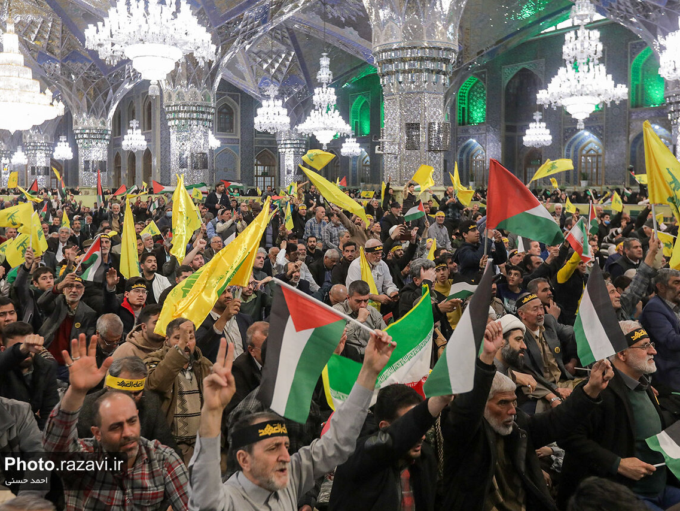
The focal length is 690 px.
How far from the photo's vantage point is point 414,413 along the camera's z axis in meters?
2.53

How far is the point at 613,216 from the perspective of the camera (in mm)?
11512

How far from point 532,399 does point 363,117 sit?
91.2 ft

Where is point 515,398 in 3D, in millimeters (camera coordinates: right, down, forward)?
(758, 616, 2991)

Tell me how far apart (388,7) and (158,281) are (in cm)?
912

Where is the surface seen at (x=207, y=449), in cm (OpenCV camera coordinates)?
(-43, 63, 224)

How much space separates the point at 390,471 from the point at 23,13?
25.8 meters

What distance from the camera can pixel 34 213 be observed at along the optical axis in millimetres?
8122

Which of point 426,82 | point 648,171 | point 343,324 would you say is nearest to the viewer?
point 343,324

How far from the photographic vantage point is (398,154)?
46.7ft

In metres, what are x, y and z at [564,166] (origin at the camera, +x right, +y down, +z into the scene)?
(3.00, -1.18, 9.25)

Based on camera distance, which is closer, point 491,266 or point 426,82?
point 491,266

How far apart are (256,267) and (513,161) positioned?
21.1 m

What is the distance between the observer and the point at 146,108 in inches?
1238

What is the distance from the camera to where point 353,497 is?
101 inches

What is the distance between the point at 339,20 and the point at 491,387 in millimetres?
21772

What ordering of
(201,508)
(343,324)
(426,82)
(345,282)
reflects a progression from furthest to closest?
(426,82) → (345,282) → (343,324) → (201,508)

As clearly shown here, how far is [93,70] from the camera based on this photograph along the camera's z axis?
85.8 feet

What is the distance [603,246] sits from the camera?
9.80 metres

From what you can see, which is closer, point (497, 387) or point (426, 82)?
point (497, 387)

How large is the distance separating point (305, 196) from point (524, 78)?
1205 cm

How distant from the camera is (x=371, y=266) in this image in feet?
22.5

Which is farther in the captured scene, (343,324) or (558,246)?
(558,246)
